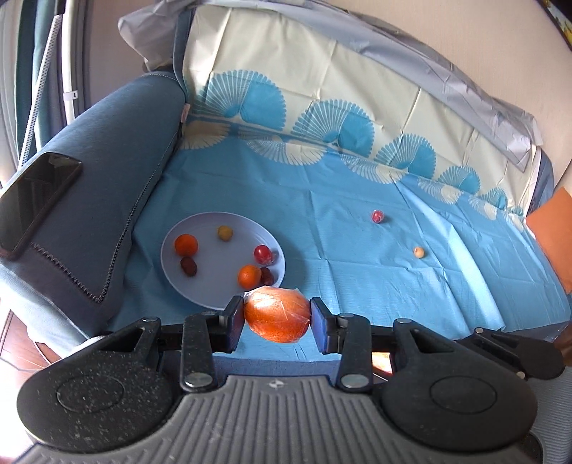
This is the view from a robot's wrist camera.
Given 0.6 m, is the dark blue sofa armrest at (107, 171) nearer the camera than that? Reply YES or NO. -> YES
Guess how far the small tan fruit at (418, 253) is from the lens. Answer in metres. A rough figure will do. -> 0.57 m
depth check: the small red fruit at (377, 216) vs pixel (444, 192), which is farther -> pixel (444, 192)
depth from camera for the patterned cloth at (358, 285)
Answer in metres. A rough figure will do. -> 0.47 m
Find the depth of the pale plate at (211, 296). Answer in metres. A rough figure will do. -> 0.37 m
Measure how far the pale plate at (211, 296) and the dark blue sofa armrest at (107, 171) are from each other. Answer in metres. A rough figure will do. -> 0.24 m
